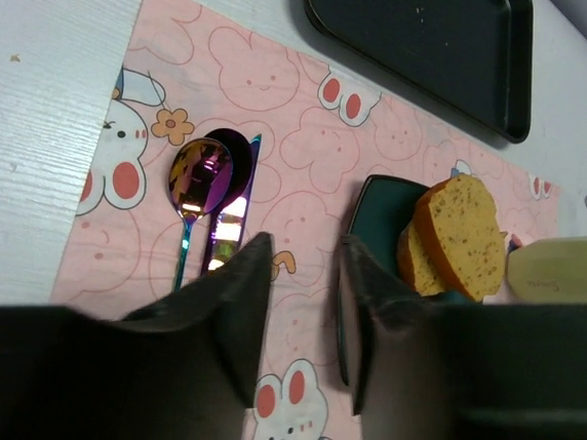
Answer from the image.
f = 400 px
Relative to the gripper, how far over to the left or right is the pink placemat seen at (199, 75)? Measure in inches. Return JSON. Positive means left.
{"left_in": 3.2}
